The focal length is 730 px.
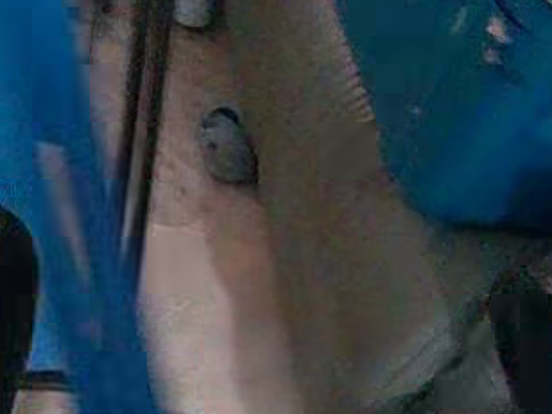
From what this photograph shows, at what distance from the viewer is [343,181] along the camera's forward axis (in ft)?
2.254

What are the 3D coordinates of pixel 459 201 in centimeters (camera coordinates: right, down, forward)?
(13.2, -0.3, 55.0)

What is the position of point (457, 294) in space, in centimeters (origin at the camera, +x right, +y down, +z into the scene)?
(13.0, 6.5, 54.4)

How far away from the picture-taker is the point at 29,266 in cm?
9.9

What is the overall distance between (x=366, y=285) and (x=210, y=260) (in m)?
0.368

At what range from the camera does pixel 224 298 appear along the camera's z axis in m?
0.930

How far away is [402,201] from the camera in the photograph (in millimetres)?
603

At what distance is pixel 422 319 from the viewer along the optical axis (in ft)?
1.852

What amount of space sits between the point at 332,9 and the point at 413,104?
0.750 ft

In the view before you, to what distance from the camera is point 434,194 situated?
560mm

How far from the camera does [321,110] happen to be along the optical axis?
2.451 ft

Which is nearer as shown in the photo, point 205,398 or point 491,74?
point 491,74

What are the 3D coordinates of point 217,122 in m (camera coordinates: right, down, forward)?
(-0.089, -0.124, 1.107)

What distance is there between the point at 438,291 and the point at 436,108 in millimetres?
133

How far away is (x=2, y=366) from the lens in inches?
3.45

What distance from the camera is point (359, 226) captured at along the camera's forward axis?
0.656 meters

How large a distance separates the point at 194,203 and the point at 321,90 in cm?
33.7

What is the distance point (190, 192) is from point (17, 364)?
950 millimetres

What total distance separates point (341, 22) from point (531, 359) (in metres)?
0.662

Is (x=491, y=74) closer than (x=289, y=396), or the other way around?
(x=491, y=74)
